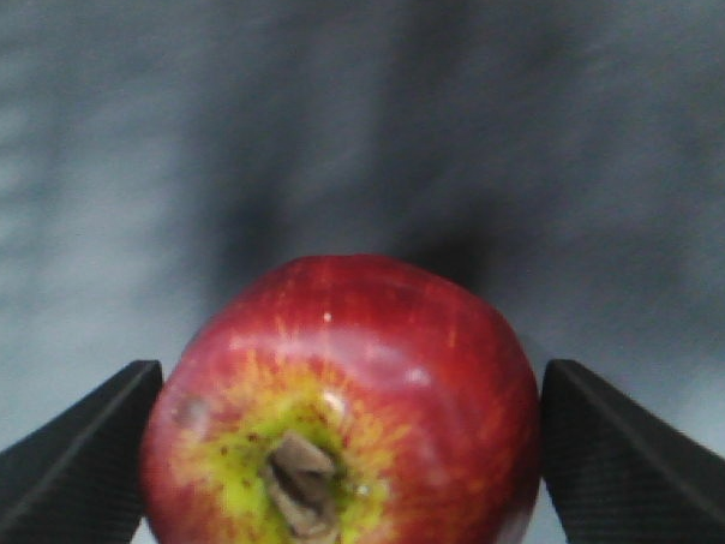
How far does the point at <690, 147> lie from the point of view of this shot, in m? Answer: about 0.171 m
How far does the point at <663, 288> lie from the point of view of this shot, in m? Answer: about 0.172 m
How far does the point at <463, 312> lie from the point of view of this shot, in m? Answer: about 0.105 m
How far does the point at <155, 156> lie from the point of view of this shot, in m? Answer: about 0.202 m
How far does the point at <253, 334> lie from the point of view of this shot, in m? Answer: about 0.099 m
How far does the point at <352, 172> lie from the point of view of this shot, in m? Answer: about 0.190 m
